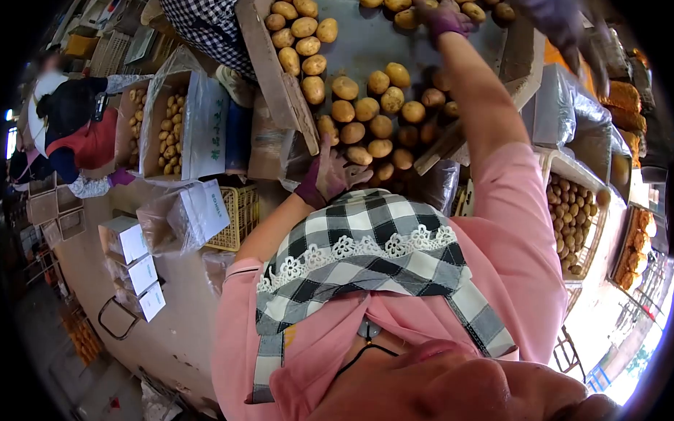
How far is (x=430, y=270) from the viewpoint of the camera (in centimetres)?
18.4

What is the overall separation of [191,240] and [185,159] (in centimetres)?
33.7

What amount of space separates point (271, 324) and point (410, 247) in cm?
15.4

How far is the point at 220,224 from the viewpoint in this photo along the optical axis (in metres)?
0.982

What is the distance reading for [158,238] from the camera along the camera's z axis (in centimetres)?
86.1

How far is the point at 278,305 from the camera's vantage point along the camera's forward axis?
0.648 ft

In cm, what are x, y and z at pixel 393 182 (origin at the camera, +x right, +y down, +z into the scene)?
(18.3, -9.1, 71.3)

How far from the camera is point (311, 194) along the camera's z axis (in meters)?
0.403

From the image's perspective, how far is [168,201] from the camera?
76.1 cm

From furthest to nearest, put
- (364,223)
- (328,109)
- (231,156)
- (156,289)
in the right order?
(156,289) > (231,156) > (328,109) > (364,223)

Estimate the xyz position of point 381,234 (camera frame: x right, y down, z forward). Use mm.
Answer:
(48, 26, 241)

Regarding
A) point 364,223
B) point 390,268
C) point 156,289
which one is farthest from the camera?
point 156,289

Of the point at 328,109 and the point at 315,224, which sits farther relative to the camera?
the point at 328,109

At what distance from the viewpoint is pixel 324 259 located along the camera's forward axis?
216 millimetres

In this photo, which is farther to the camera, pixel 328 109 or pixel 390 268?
pixel 328 109

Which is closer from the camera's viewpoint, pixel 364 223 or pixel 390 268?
pixel 390 268

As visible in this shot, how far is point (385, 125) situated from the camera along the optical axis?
0.415 m

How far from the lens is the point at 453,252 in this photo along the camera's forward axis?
0.621 ft

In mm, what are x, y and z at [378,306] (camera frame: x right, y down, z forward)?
(35, 81, 175)

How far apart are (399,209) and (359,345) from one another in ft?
0.502

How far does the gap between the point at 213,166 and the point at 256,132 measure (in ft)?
0.733

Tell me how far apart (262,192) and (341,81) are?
45.52 inches

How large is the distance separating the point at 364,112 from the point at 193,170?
0.618 metres
